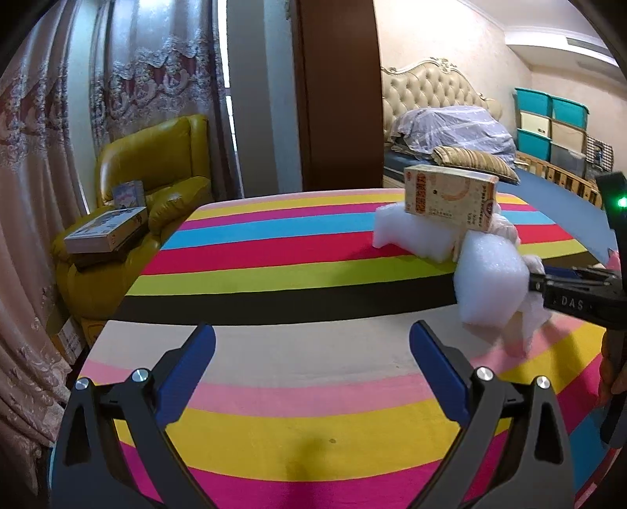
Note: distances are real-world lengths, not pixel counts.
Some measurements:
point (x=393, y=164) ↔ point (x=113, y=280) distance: 183 cm
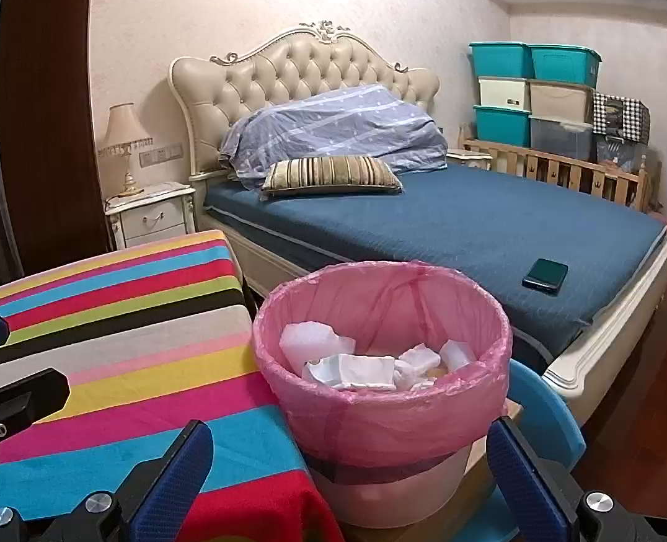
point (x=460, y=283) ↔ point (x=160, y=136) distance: 206 cm
